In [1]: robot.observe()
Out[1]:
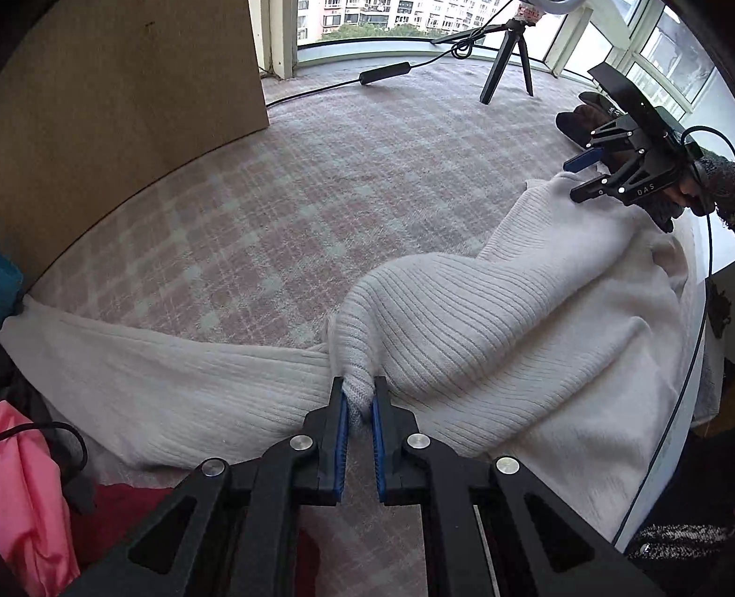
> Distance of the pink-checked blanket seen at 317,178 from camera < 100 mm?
No
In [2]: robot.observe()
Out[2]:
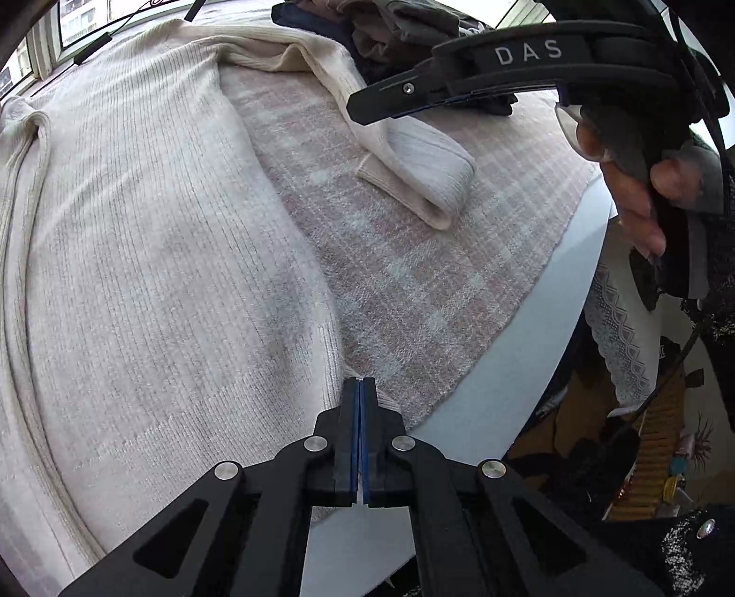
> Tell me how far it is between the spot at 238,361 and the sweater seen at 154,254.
Around 80 mm
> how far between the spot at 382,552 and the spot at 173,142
Around 292 mm
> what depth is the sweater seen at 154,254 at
Around 131 mm
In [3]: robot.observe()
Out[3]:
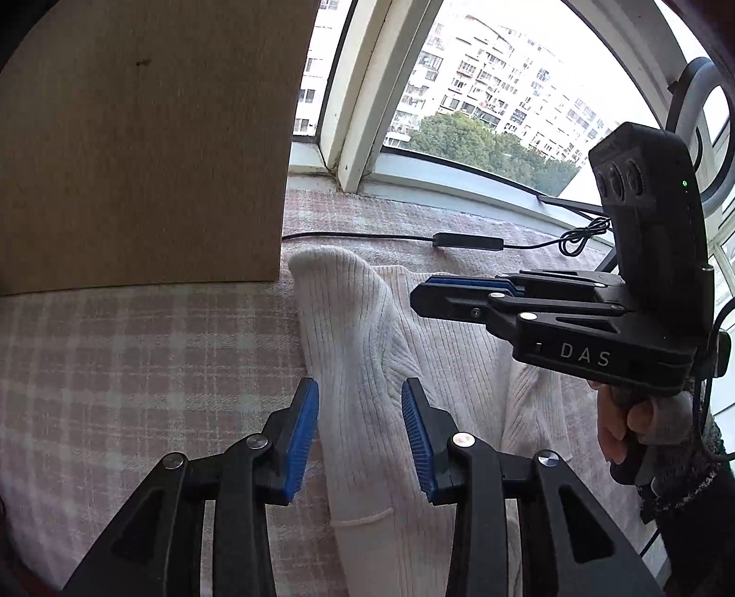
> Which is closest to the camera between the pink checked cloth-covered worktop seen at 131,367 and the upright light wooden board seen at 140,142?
The upright light wooden board
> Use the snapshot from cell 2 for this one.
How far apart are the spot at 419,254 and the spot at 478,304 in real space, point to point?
Around 54 mm
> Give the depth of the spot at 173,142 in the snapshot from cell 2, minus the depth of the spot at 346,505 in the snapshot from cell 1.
24 mm
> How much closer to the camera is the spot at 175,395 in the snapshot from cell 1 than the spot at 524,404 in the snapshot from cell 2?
57 mm
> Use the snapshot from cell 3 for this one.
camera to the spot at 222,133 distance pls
Around 91 mm
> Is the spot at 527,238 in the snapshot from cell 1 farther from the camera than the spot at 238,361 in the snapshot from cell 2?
Yes
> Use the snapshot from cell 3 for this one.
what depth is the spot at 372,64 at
Around 182 mm
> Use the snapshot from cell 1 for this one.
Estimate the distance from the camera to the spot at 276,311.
Around 159 mm
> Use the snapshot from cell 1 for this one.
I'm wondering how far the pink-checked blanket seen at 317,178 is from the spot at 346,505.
Around 214 mm
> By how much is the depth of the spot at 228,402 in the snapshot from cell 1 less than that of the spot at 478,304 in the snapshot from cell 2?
68 mm
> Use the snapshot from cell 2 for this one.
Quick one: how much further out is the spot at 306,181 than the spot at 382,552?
Around 58 mm
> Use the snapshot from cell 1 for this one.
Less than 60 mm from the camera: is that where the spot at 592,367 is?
No
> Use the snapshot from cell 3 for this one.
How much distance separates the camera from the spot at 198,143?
Around 90 mm
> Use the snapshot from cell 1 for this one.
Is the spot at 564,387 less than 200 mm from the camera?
Yes
